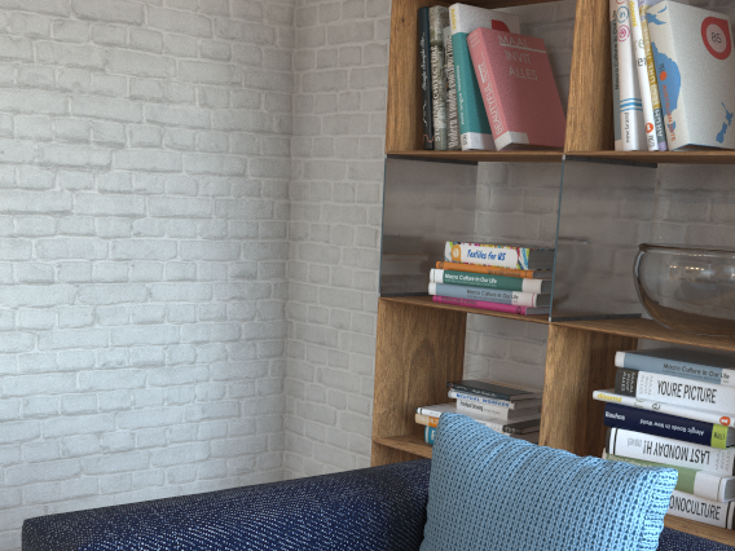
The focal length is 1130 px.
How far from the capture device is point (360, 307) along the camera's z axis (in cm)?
405

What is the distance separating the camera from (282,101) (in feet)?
14.1

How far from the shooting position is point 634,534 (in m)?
1.80

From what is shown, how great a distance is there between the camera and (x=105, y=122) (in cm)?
386

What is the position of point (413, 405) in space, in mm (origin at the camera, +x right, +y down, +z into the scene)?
(141, 394, 3450)

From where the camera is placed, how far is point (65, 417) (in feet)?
12.5

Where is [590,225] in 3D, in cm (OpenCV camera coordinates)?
(56, -12, 289)

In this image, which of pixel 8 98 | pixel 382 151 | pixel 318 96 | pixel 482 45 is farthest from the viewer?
pixel 318 96

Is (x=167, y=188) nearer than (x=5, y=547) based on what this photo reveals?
No

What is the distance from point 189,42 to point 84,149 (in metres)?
0.54

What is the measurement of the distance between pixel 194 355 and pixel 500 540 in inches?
93.1

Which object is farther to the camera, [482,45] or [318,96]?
[318,96]

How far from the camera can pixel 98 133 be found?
384 cm

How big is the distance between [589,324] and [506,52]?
0.81 metres

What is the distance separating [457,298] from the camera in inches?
125

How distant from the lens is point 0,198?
3.64m

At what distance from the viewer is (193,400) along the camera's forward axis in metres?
4.13

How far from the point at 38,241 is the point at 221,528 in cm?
197

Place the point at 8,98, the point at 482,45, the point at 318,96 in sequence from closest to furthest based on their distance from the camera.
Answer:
the point at 482,45 < the point at 8,98 < the point at 318,96

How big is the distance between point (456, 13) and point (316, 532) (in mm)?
1629

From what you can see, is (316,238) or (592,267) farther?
(316,238)

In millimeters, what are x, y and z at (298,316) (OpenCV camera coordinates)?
(-262, 156, 4337)

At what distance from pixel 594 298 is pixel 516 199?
64 centimetres
